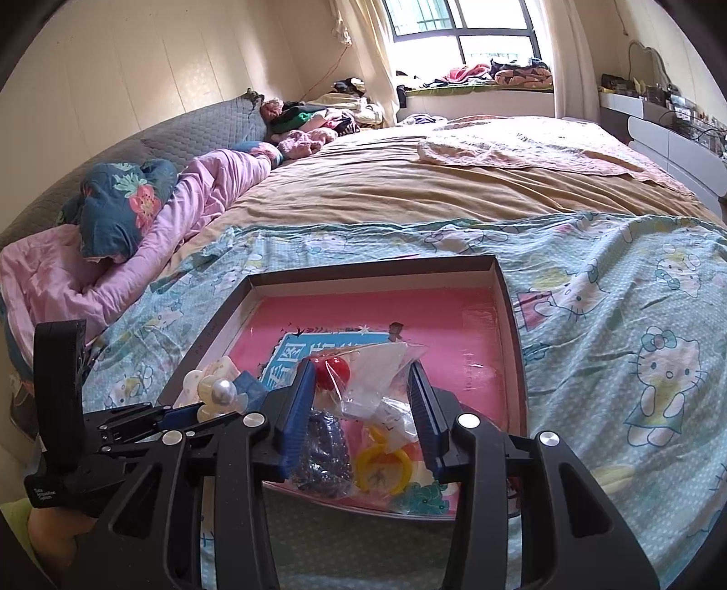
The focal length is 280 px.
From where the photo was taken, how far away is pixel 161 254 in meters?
0.609

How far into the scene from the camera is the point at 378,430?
156 millimetres

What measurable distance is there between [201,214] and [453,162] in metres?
0.799

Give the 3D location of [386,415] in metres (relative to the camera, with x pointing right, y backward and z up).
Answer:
(0.013, -0.153, -0.070)

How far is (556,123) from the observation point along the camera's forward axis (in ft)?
2.960

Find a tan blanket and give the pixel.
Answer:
[409, 181]

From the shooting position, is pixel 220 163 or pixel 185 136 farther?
pixel 185 136

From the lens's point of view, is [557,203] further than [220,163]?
No

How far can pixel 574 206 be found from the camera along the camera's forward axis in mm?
348

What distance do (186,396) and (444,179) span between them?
0.583m

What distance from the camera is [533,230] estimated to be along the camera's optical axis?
0.320 meters

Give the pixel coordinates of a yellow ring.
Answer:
[379,470]

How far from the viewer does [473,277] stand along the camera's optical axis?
26.7 cm

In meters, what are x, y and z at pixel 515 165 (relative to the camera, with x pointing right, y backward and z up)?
(0.346, -0.521, 0.295)

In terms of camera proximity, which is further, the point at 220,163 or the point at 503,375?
the point at 220,163

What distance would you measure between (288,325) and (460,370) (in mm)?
188

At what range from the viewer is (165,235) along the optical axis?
2.055 ft

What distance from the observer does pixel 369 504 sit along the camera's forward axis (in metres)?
0.141

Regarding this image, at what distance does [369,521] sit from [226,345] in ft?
0.815
